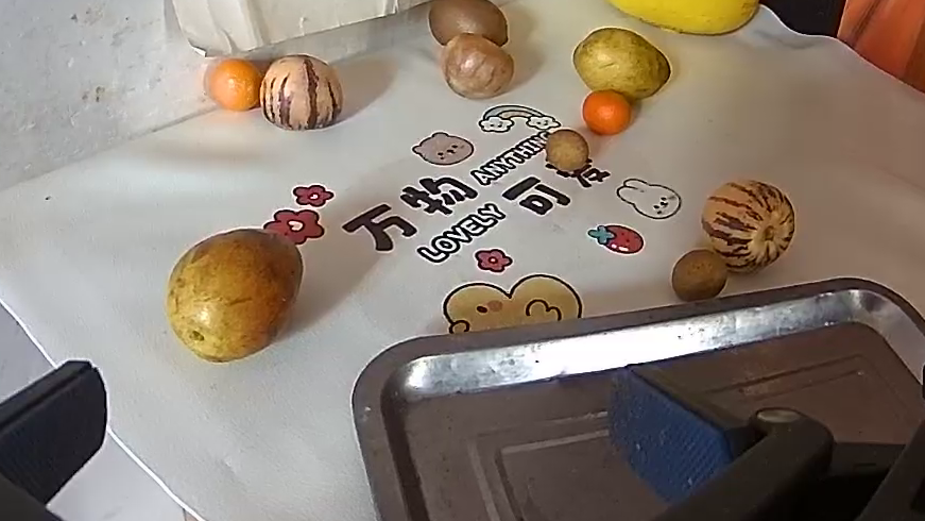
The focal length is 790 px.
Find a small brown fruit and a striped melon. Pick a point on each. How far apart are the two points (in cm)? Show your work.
Small brown fruit: pixel (476, 67), depth: about 54.0 cm
Striped melon: pixel (748, 215), depth: about 38.4 cm
Gap in the image plane: about 15.9 cm
Depth gap = 54.0 - 38.4 = 15.6 cm
Straight-line distance = sqrt(gap in the image plane^2 + depth gap^2) = sqrt(15.9^2 + 15.6^2) = 22.3 cm
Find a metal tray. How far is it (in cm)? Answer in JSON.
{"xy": [494, 465], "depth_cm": 29.2}
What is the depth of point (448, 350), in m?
0.320
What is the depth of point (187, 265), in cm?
32.4
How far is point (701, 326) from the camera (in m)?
0.342
